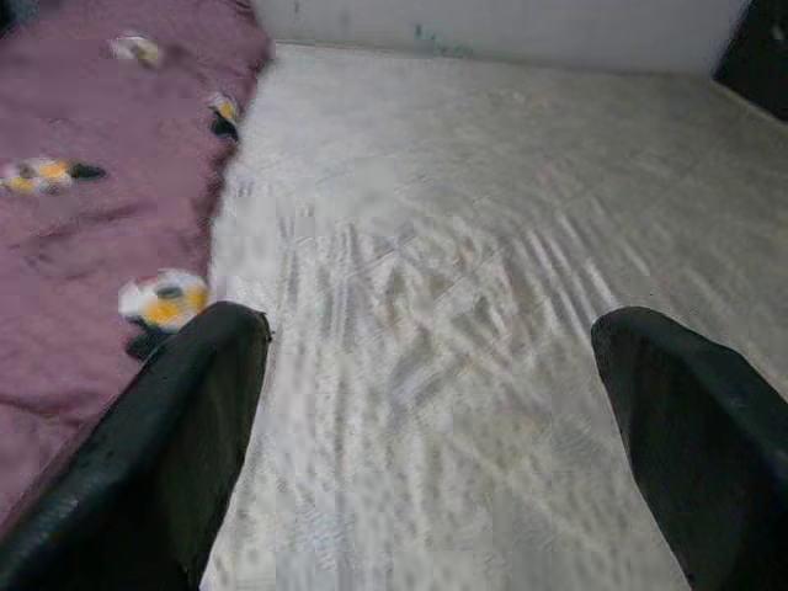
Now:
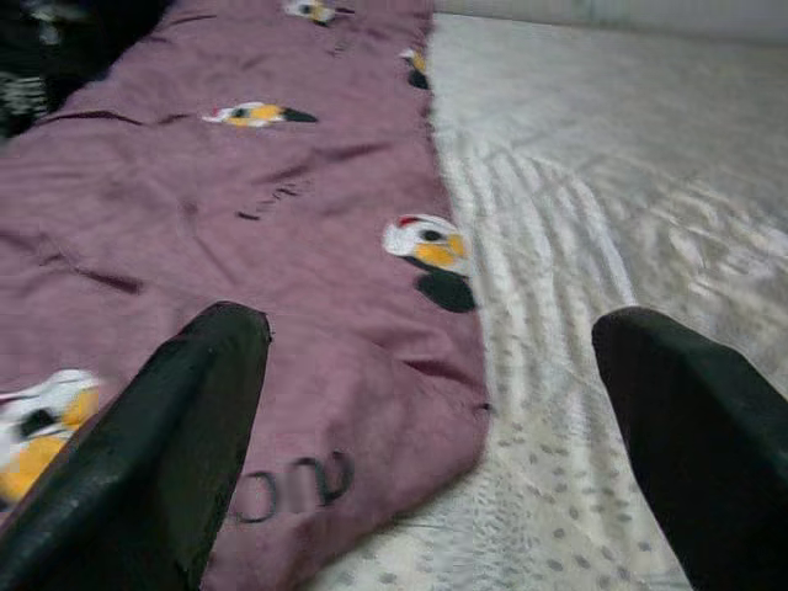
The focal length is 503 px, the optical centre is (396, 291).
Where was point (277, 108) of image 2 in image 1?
[66, 165]
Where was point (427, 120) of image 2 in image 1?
[225, 167]
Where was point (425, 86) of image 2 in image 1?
[232, 132]
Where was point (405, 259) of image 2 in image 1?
[131, 318]
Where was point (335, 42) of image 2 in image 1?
[155, 87]
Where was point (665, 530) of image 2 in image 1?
on the gripper
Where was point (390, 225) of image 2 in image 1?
[131, 285]
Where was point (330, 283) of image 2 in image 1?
[45, 349]
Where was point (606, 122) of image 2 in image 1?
[398, 159]
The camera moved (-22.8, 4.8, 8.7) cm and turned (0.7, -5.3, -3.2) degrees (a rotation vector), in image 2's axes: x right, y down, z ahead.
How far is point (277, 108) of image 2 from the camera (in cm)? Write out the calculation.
Same point in image 1: (66, 165)
Lens distortion: small
Corrected for the turn = (66, 165) rotated by (-0.7, 5.3, 3.2) degrees = (137, 162)
Shift in x = 137 - 277 = -140 px
Pixels from centre = 137 - 396 = -259 px
Depth = (focal length × move right - pixels from centre × move ahead) / shift = (503 × (-22.8) - (-259) × 8.7) / (-140) = (-11468.4 - (-2253.3)) / (-140) = -9215.1 / (-140) = 65.8 cm
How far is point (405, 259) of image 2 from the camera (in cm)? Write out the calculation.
Same point in image 1: (131, 318)
Lens distortion: small
Corrected for the turn = (131, 318) rotated by (-0.7, 5.3, 3.2) degrees = (186, 310)
Shift in x = 186 - 405 = -219 px
Pixels from centre = 186 - 396 = -210 px
Depth = (focal length × move right - pixels from centre × move ahead) / shift = (503 × (-22.8) - (-210) × 8.7) / (-219) = (-11468.4 - (-1827)) / (-219) = -9641.4 / (-219) = 44.0 cm
